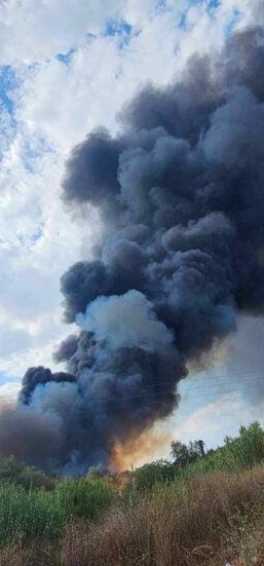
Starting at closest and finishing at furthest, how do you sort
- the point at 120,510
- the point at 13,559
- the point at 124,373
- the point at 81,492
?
the point at 13,559 < the point at 120,510 < the point at 81,492 < the point at 124,373

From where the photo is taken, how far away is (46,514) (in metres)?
10.0

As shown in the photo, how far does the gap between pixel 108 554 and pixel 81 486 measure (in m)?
4.93

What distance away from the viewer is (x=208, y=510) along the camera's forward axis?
8.43 m

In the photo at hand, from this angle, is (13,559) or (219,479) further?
(219,479)

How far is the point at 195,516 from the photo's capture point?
8340 mm

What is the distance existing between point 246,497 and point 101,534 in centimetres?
233

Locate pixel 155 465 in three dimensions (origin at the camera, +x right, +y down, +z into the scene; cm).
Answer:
(73, 576, 1703)

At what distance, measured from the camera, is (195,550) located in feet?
23.7

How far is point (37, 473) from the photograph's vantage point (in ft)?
84.2

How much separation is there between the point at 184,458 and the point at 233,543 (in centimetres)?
1418

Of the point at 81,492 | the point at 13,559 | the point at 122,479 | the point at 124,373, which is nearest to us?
the point at 13,559

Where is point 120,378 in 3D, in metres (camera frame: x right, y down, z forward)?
(-0.69, 6.51, 36.40)

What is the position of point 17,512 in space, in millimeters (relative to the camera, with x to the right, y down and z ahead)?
(-1936, 3996, 9574)

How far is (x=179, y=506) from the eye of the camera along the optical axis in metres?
8.69

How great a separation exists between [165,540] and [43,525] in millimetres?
2971

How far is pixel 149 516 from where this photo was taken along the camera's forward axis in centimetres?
828

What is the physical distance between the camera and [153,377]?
38509 mm

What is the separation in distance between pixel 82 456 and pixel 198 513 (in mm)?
30202

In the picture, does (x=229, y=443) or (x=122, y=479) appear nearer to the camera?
(x=229, y=443)

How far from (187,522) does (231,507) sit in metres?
0.79

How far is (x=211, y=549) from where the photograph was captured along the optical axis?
724 cm

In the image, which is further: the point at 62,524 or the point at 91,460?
the point at 91,460
